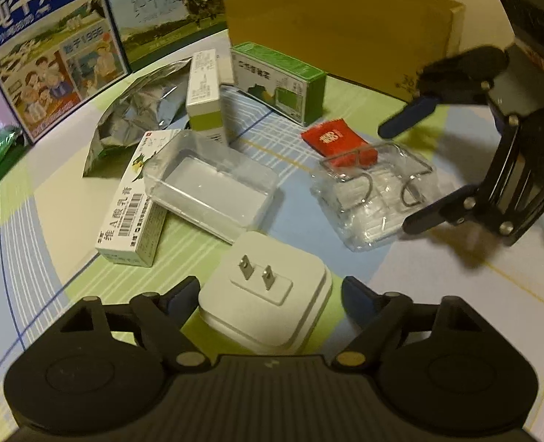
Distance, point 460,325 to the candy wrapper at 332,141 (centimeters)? 17.3 cm
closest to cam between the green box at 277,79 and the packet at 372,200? The packet
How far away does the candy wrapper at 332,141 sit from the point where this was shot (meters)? 0.212 m
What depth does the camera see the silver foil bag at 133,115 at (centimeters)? 23.7 cm
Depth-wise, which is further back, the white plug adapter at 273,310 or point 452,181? Point 452,181
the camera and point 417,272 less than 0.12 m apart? No
